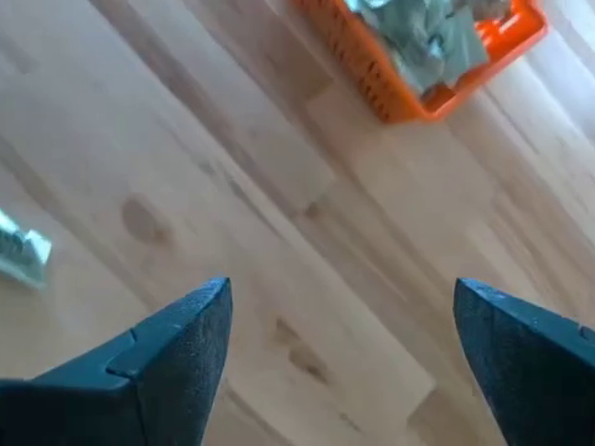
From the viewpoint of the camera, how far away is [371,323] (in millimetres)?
257

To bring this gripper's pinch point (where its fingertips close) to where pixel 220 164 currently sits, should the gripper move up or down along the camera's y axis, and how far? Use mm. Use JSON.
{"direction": "up", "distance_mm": 55}

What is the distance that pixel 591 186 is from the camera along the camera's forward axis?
0.995ft

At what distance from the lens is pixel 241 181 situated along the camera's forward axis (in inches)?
9.85

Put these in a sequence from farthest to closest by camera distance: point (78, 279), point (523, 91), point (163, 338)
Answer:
point (523, 91), point (78, 279), point (163, 338)

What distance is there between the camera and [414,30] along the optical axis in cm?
22.3

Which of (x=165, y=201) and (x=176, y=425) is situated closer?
(x=176, y=425)

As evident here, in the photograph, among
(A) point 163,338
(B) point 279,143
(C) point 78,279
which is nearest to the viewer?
(A) point 163,338

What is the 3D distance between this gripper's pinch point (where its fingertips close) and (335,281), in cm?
14.8

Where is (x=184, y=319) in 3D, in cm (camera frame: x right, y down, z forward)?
(-2.2, 1.9, 8.1)

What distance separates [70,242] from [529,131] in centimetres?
32.1

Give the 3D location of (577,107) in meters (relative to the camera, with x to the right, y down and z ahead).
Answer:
(0.221, -0.092, 0.308)

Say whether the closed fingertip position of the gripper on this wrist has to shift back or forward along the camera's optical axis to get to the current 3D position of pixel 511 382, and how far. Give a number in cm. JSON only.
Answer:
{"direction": "back", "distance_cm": 2.9}

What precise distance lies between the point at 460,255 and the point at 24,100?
28.6 cm

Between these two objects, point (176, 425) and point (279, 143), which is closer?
point (176, 425)

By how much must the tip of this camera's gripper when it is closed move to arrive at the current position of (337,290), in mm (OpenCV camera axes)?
(12, 24, 146)

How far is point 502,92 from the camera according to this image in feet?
0.971

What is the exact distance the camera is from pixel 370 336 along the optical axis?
0.839 ft

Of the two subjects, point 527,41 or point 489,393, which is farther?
point 527,41

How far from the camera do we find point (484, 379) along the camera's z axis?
9.0 cm

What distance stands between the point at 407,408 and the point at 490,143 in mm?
194

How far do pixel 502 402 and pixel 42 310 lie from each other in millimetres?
228

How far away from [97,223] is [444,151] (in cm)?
22.9

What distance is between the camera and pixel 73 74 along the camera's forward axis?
237 millimetres

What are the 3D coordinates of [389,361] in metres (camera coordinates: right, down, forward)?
(0.060, 0.089, 0.257)

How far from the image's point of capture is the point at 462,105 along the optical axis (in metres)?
0.288

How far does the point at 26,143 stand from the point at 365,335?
22.8 cm
